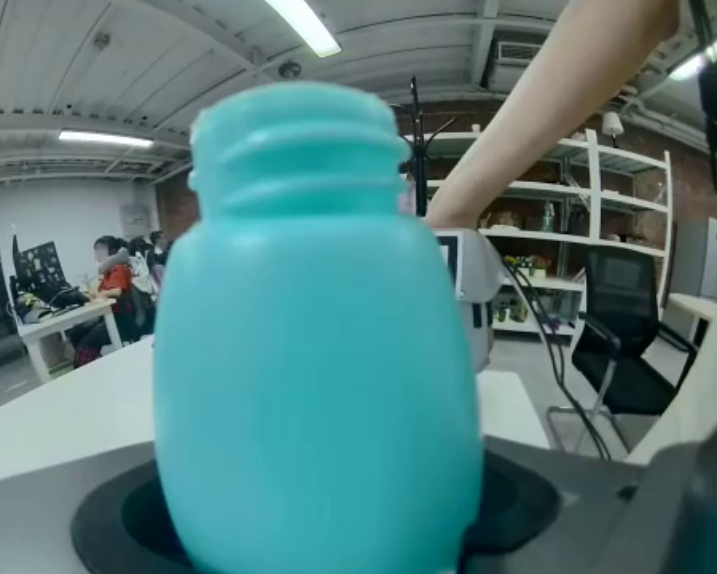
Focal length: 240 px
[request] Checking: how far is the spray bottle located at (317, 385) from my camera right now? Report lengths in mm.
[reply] 44 millimeters
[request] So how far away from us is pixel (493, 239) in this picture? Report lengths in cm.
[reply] 238.1 centimeters
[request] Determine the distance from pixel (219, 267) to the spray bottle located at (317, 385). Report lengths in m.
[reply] 0.034 meters
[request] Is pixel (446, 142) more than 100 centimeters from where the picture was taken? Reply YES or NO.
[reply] YES
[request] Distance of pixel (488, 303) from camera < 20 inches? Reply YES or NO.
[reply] YES
